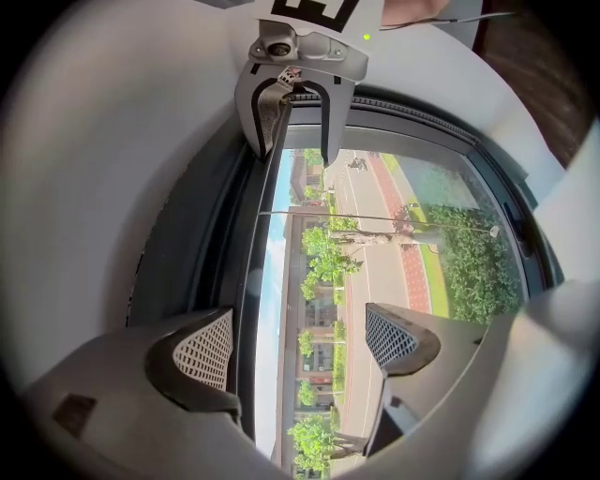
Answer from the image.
Input: Tell me if the spot at pixel [264, 190] is beyond 2.5 inches from the camera.
a) Yes b) No
Output: a)
Input: Tell me if the spot at pixel [241, 201] is beyond 10 inches from the camera.
a) Yes b) No
Output: b)
Input: Tell me if the spot at pixel [241, 290] is beyond 2 inches from the camera.
a) No b) Yes
Output: b)
Input: Tell me if the spot at pixel [257, 173] is beyond 3 inches from the camera.
a) Yes b) No
Output: a)
